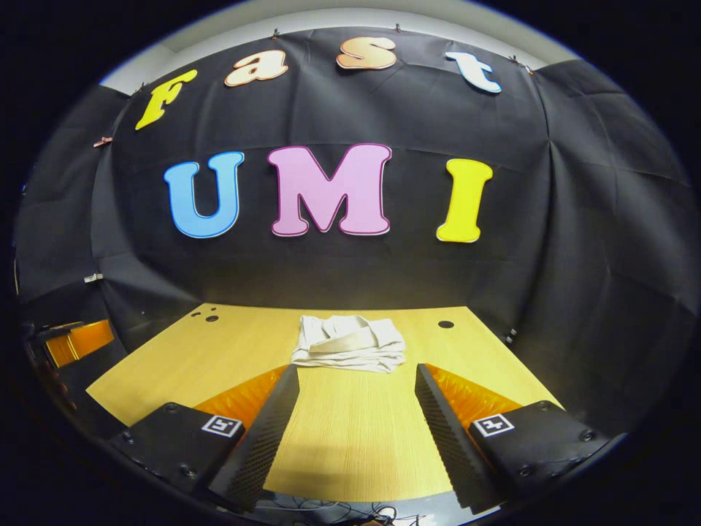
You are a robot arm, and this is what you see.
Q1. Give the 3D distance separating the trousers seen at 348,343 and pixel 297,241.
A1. 383mm

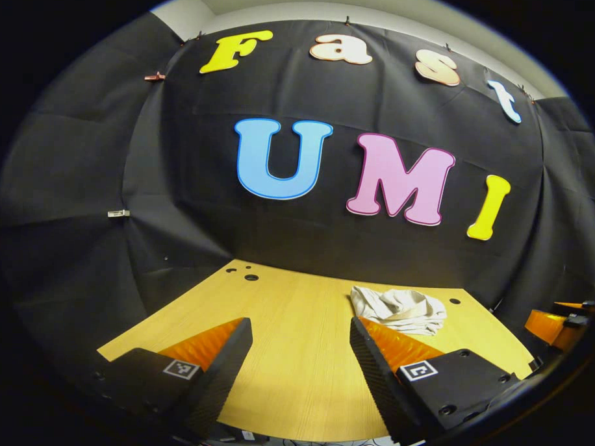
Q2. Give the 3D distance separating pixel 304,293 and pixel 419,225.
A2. 510mm

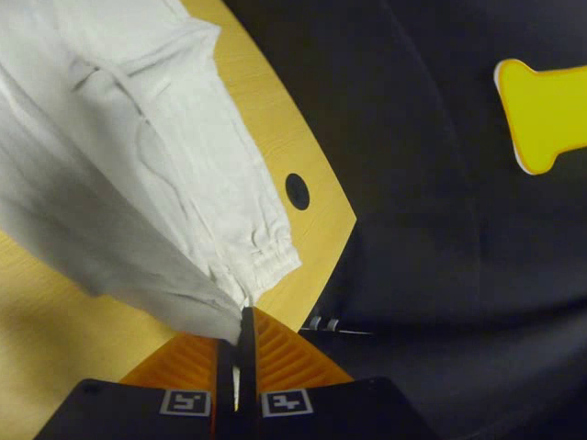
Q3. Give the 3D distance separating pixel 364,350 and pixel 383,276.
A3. 162mm

